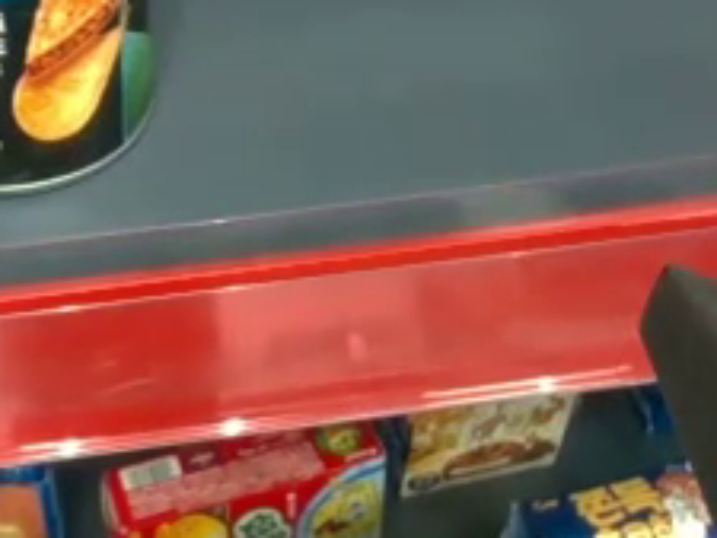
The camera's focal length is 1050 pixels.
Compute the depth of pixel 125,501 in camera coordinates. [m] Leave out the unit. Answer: 0.528
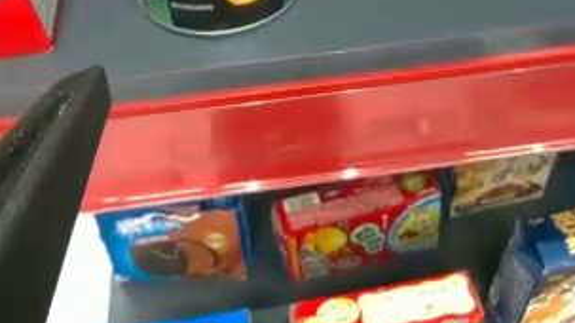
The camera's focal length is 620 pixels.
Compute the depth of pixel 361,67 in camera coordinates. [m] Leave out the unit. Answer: 0.212
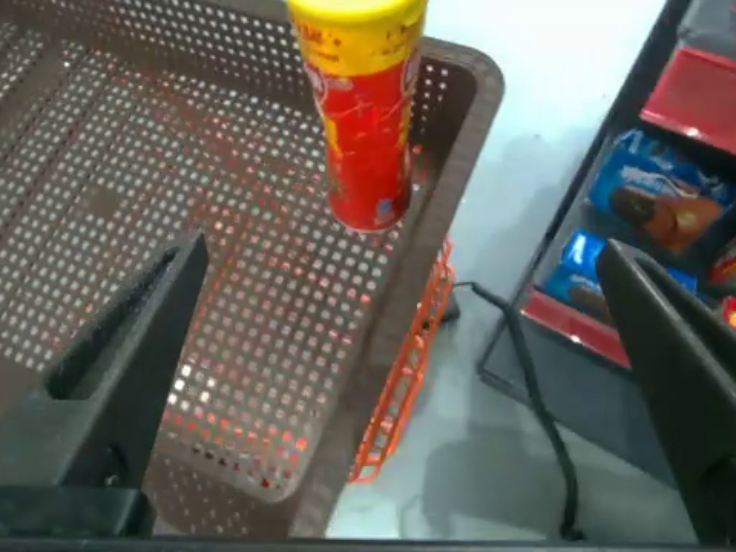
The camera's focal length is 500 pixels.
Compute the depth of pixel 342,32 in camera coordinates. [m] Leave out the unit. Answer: 0.206
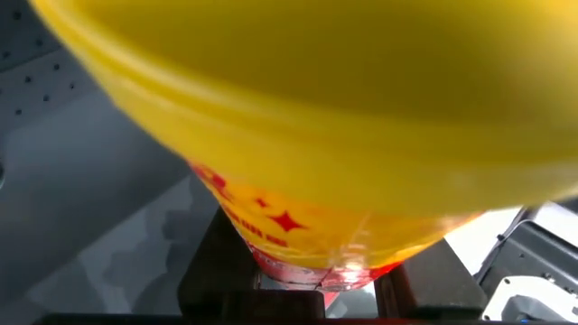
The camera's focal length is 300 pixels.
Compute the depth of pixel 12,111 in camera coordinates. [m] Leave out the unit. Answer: 0.263
